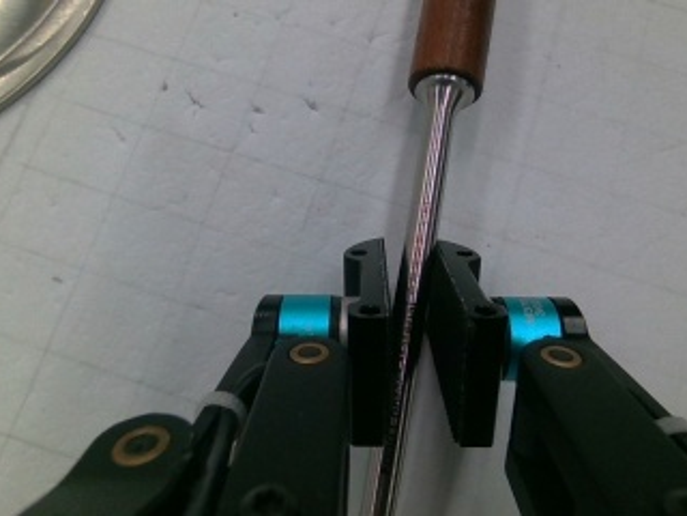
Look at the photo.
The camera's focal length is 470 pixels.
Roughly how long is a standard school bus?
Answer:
About 10 to 12 metres
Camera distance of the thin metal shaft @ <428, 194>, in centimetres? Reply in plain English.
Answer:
From the lens, the thin metal shaft @ <428, 194> is about 9.3 cm away.
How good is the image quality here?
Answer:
It is a bit soft and grainy, but the main objects are easy to make out.
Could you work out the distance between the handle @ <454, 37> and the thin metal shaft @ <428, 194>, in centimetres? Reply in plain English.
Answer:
The distance of the handle @ <454, 37> from the thin metal shaft @ <428, 194> is about 3.3 cm.
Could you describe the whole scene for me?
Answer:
A two-jawed black gripper reaches in from the bottom of the view, around the shiny shaft of a tool whose brown handle extends out of the top. The surface beneath is whitish, with faint grid lines and a few small dark marks. Part of a rounded, shiny metal object shows in the top left corner.
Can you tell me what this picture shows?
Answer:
A black gripper with blue accents has its two jaws on either side of the metal shaft of a tool with a brown handle.
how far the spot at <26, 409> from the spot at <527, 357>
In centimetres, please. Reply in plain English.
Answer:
The real-world distance between the spot at <26, 409> and the spot at <527, 357> is approximately 10.9 cm.
